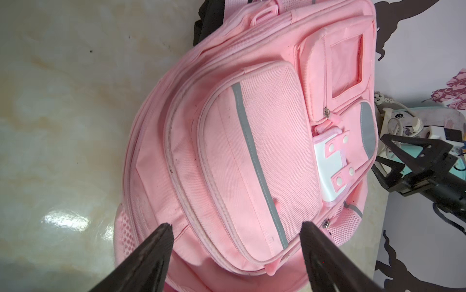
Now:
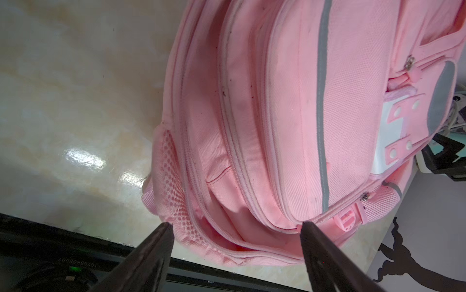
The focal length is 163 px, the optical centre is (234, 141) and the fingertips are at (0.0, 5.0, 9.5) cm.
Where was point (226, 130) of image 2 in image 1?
[178, 196]
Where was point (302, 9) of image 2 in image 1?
[219, 108]
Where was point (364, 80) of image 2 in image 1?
[290, 134]
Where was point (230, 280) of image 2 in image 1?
out of view
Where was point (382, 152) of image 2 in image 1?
[329, 182]
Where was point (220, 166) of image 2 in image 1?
[179, 226]
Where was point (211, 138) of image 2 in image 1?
[168, 204]
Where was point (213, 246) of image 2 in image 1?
out of view
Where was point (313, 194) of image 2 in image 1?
[269, 234]
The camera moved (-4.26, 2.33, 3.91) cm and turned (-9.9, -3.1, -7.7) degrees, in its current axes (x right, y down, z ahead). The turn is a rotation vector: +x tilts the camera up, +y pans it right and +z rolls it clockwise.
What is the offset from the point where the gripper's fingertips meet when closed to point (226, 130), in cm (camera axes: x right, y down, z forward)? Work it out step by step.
Match in image 1: (178, 196)
Lens distortion: small
Without the rotation = (178, 196) rotated by (9.9, 3.1, 7.7) degrees = (185, 159)
Disparity in x = 185 − 226 = -41 px
Pixels from centre = 185 − 234 = -49 px
Depth = (focal length × move right − pixels from centre × move ahead) ÷ disparity = (163 × (-4.26) − (-49) × 3.91) ÷ (-41) = (-694.38 − (-191.59)) ÷ (-41) = -502.79 ÷ (-41) = 12.3 cm
Right of the camera = (x − centre x) × depth ÷ focal length = (226 − 234) × 12.3 ÷ 163 = -0.6 cm
Down from the camera = (y − centre y) × depth ÷ focal length = (130 − 141) × 12.3 ÷ 163 = -0.8 cm
Offset = (right, down, depth) − fingertips = (-0.6, -0.8, 12.3) − (0.0, 5.0, 9.5) = (-0.6, -5.8, 2.8) cm
Between the fingers? no
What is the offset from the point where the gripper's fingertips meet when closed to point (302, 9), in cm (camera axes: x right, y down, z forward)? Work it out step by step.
Match in image 1: (219, 108)
Lens distortion: small
Without the rotation = (219, 108) rotated by (9.9, 3.1, 7.7) degrees = (234, 76)
Disparity in x = 234 − 302 = -68 px
Pixels from centre = 234 − 234 = 0 px
Depth = (focal length × move right − pixels from centre × move ahead) ÷ disparity = (163 × (-4.26) − 0 × 3.91) ÷ (-68) = (-694.38 − 0) ÷ (-68) = -694.38 ÷ (-68) = 10.2 cm
Right of the camera ≈ 4.3 cm
Down from the camera ≈ -7.7 cm
Offset = (right, down, depth) − fingertips = (4.3, -7.7, 10.2) − (0.0, 5.0, 9.5) = (4.3, -12.7, 0.7) cm
Between the fingers? no
